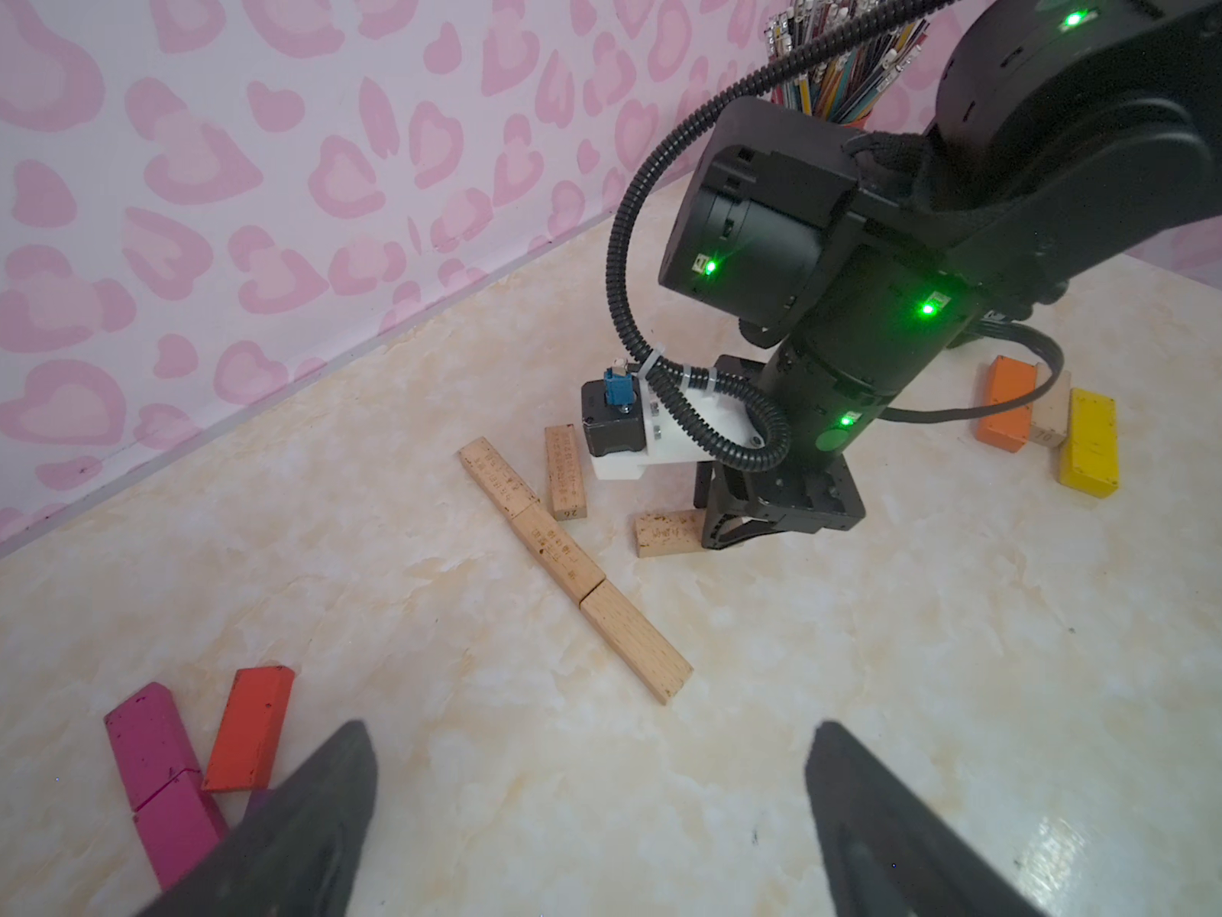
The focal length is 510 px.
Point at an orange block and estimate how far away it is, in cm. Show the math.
Location: (246, 743)
Edge pixels: (221, 722), (279, 737)
Size in pixels = sqrt((279 - 221)**2 + (737 - 722)**2) = 60 px
True size ~ 3.4 cm
Depth = focal length * true size / size in pixels = 510 * 3.4 / 60 = 28.9 cm
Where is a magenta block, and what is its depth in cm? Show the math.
Location: (144, 730)
Edge pixels: (129, 697), (165, 786)
Size in pixels = sqrt((165 - 129)**2 + (786 - 697)**2) = 96 px
True size ~ 5.7 cm
Depth = focal length * true size / size in pixels = 510 * 5.7 / 96 = 30.3 cm
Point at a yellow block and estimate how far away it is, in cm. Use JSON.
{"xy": [1091, 447], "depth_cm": 37.9}
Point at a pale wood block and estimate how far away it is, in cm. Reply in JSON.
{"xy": [608, 609], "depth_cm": 32.6}
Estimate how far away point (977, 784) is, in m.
0.277
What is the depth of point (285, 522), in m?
0.389
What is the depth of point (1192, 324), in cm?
46.7
